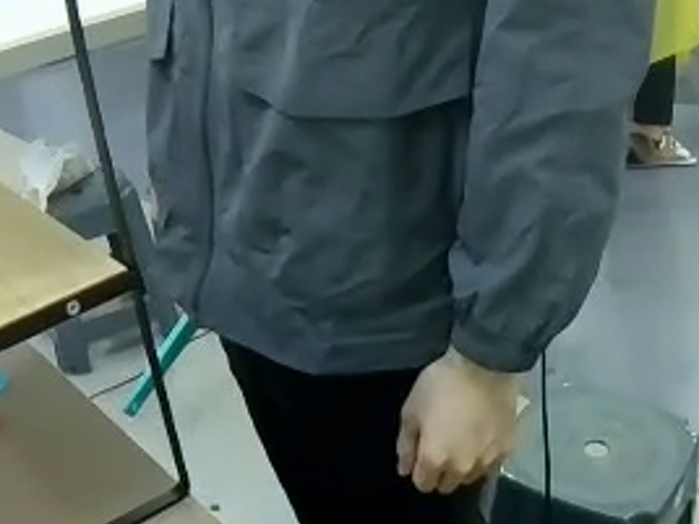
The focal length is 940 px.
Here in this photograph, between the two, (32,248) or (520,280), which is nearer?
(32,248)

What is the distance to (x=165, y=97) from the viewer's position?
75.7 cm

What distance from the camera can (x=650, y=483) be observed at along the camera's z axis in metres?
1.21

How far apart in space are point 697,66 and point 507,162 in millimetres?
3924

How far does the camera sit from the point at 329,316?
0.71 meters

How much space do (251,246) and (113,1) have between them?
4.966 ft

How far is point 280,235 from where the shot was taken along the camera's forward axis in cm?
70.2

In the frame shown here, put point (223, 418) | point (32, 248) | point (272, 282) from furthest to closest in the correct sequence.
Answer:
point (223, 418) → point (272, 282) → point (32, 248)

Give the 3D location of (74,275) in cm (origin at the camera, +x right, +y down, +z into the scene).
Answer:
(-14.7, 0.5, 48.8)

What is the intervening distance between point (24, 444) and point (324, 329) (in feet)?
0.79

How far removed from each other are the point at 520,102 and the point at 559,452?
0.80 metres

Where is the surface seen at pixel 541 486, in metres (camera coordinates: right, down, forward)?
(0.260, 0.297, 1.218)

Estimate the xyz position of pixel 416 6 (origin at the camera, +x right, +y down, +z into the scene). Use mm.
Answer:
(45, -170, 608)

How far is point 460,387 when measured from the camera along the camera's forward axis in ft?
2.24

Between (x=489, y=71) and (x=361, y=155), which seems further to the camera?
(x=361, y=155)

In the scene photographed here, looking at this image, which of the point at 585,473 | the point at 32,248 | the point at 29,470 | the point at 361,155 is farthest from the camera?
the point at 585,473

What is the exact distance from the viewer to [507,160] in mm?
603

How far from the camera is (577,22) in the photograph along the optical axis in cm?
56.7

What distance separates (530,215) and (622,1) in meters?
0.15

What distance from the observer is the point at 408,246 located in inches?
27.00

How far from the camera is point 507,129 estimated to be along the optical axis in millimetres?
597

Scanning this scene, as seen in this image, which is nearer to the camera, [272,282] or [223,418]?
[272,282]

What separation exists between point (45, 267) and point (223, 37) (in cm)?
24.9
